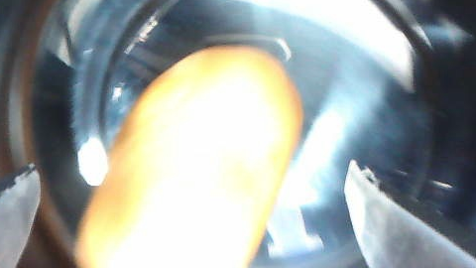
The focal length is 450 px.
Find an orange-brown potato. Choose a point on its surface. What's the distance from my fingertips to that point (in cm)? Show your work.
Where the fingertips would meet: pixel (201, 178), depth ≈ 13.4 cm
Orange-brown potato: pixel (194, 173), depth ≈ 11.8 cm
Ahead = object depth - fingertip depth = 11.8 - 13.4 = -1.6 cm
Right of the fingertips ≈ -0.2 cm
Down from the fingertips ≈ -0.4 cm
Distance = √(ahead² + right² + down²) = √((-1.6)² + (-0.2)² + (-0.4)²) = 1.7 cm
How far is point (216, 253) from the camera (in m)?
0.119
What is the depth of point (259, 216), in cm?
12.0
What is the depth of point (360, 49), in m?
0.190
